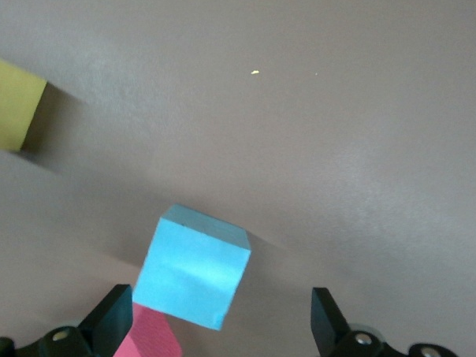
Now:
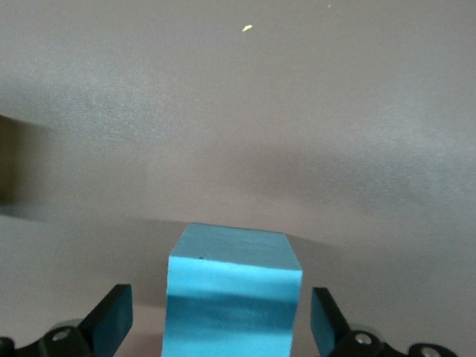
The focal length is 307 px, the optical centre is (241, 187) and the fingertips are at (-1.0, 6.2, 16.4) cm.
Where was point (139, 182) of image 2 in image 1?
[144, 162]
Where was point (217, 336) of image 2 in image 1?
[179, 284]
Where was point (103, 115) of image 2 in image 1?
[131, 104]
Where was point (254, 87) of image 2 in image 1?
[249, 115]
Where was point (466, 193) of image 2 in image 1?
[382, 232]
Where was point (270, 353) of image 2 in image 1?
[213, 306]
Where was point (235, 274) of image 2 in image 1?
[203, 241]
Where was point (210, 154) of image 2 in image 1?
[204, 156]
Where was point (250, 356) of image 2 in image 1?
[198, 305]
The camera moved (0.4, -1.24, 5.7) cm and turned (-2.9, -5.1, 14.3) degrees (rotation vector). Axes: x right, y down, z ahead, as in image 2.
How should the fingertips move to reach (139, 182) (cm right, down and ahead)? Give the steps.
Match in image 1: (144, 162)
Lens distortion: small
Corrected for the turn = (144, 162) rotated by (2.9, 5.1, -14.3) degrees = (168, 168)
Disparity in x = 168 - 139 = 29 px
Pixels from centre = 168 - 241 = -73 px
Depth = (focal length · move right - pixels from centre · move ahead) / disparity = (307 · 0.4 - (-73) · 5.7) / 29 = (122.8 - (-416.1)) / 29 = 538.9 / 29 = 18.6 cm
Right of the camera = (x - centre x) · depth / focal length = (139 - 241) · 18.6 / 307 = -6.2 cm
Down from the camera = (y - centre y) · depth / focal length = (182 - 187) · 18.6 / 307 = -0.3 cm
Offset = (right, down, depth) - fingertips = (-6.2, -0.3, 18.6) - (-1.0, 6.2, 16.4) = (-5.2, -6.5, 2.2) cm
Between the fingers? no
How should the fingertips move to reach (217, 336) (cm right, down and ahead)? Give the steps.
Match in image 1: (179, 284)
Lens distortion: small
Corrected for the turn = (179, 284) rotated by (2.9, 5.1, -14.3) degrees = (231, 275)
Disparity in y = 275 - 336 = -61 px
Pixels from centre = 275 - 187 = 88 px
Depth = (focal length · move down - pixels from centre · move ahead) / disparity = (307 · (-1.24) - 88 · 5.7) / (-61) = (-380.68 - 501.6) / (-61) = -882.28 / (-61) = 14.5 cm
Right of the camera = (x - centre x) · depth / focal length = (217 - 241) · 14.5 / 307 = -1.1 cm
Down from the camera = (y - centre y) · depth / focal length = (336 - 187) · 14.5 / 307 = 7.0 cm
Offset = (right, down, depth) - fingertips = (-1.1, 7.0, 14.5) - (-1.0, 6.2, 16.4) = (-0.1, 0.8, -1.9) cm
Between the fingers? yes
